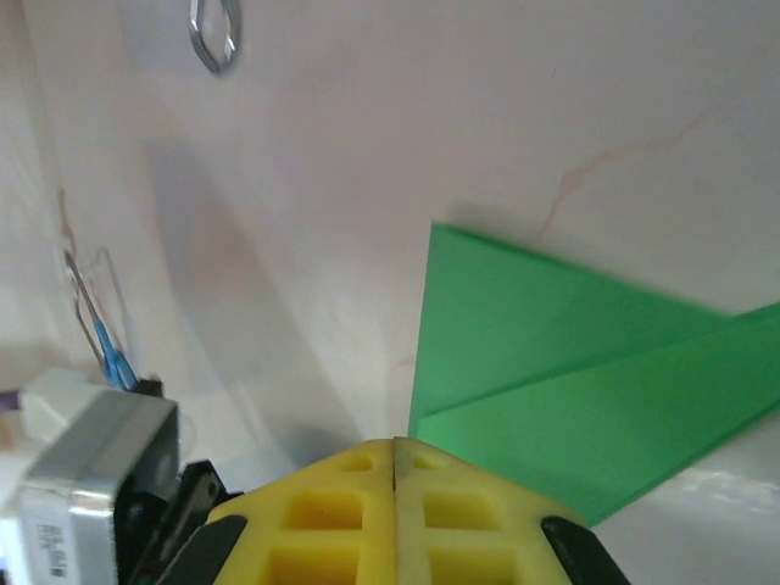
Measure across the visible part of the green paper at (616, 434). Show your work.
True size ≈ 3.0 cm
Opposite edges: (596, 366), (635, 497)
Apparent size = sqrt((635 - 596)^2 + (497 - 366)^2) = 137 px
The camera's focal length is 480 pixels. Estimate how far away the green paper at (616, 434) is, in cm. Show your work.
Depth = focal length * true size / apparent size = 480 * 3.0 / 137 = 10.5 cm
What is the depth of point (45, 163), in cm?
65.3
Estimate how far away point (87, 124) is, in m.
0.46
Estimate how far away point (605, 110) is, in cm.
9.7
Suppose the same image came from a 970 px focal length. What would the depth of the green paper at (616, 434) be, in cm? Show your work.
Depth = focal length * true size / apparent size = 970 * 3.0 / 137 = 21.2 cm
